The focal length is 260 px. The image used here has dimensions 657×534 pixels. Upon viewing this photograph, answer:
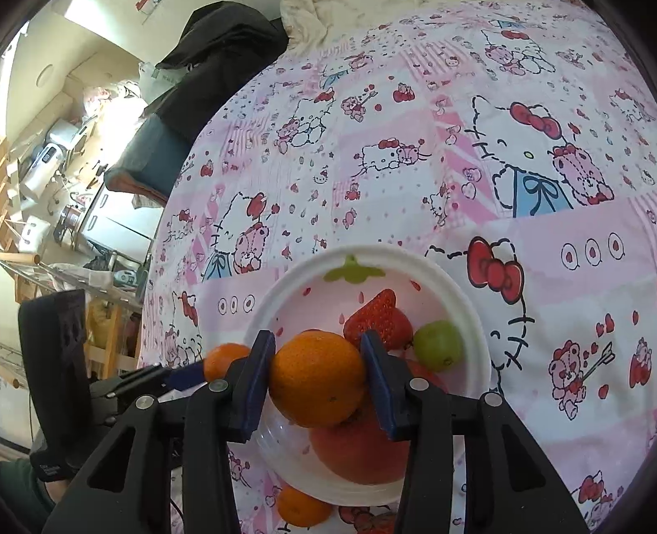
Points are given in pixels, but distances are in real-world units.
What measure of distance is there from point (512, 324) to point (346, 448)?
120 mm

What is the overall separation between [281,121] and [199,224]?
20.7cm

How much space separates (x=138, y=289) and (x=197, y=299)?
58.76 inches

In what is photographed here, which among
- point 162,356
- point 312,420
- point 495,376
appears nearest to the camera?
point 312,420

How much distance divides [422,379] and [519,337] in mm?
98

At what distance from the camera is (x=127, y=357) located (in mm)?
1217

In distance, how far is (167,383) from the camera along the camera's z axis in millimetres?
154

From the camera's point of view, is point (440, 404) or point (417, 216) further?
point (417, 216)

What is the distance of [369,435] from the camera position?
9.6cm

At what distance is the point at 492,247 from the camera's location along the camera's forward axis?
14.3 centimetres

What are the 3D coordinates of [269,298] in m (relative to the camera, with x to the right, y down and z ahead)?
(-0.053, 0.028, 0.225)

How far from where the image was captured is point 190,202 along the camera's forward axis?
1.212ft

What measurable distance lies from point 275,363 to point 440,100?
0.280 metres

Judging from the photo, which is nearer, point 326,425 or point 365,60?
point 326,425

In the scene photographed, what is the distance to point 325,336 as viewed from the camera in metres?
0.105

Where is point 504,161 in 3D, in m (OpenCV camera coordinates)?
(0.136, -0.081, 0.151)

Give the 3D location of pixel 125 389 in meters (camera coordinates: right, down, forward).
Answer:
(-0.149, 0.090, 0.128)

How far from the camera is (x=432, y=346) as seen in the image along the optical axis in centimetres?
13.5

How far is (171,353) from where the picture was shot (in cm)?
29.8

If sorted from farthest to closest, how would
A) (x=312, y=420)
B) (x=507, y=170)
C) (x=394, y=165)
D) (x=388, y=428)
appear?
1. (x=394, y=165)
2. (x=507, y=170)
3. (x=312, y=420)
4. (x=388, y=428)

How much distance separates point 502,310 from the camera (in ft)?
0.434

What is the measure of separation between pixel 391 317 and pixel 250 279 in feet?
0.524
